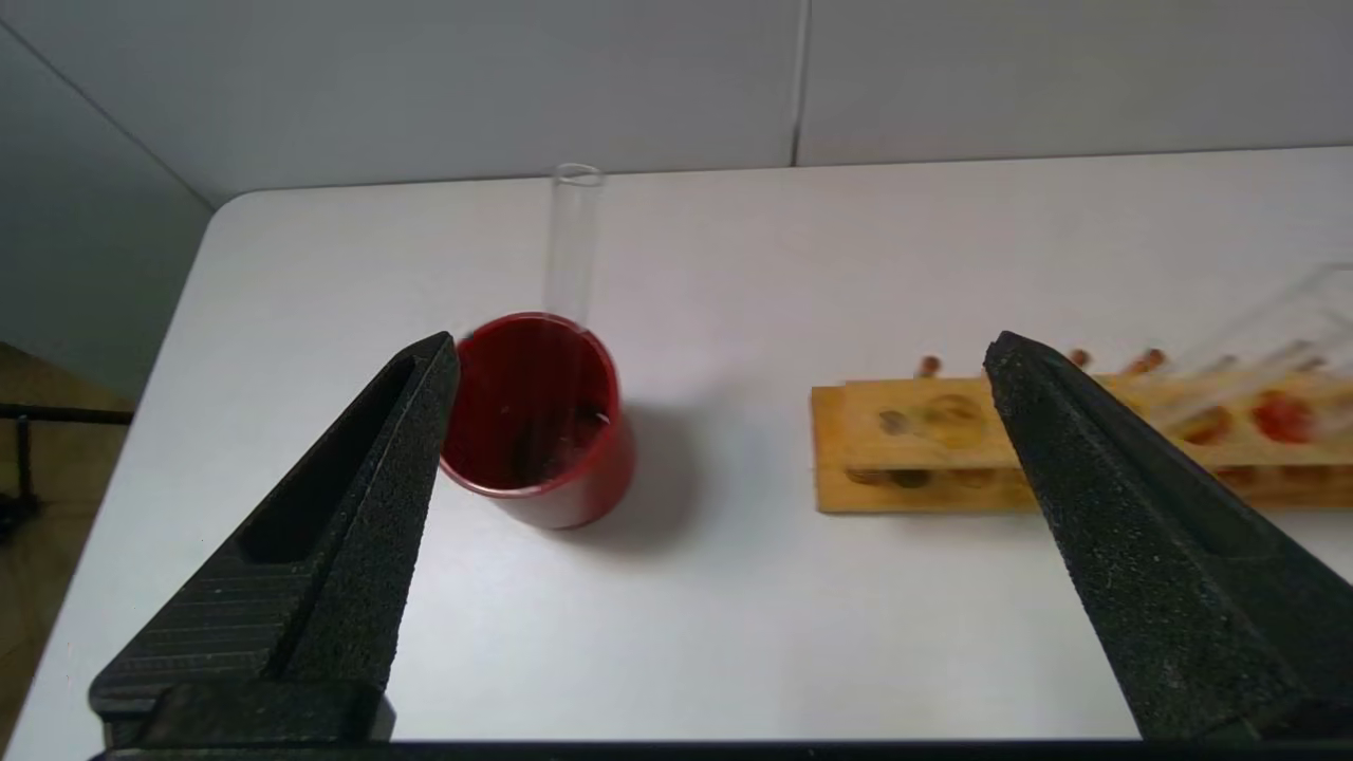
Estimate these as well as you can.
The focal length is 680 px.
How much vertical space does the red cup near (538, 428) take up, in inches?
3.7 inches
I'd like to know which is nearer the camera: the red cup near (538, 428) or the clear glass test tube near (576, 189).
the red cup
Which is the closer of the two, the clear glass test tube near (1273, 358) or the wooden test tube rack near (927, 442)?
the wooden test tube rack
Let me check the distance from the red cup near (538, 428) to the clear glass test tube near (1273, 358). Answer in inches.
15.3 inches
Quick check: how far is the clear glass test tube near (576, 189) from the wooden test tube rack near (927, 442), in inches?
11.1 inches
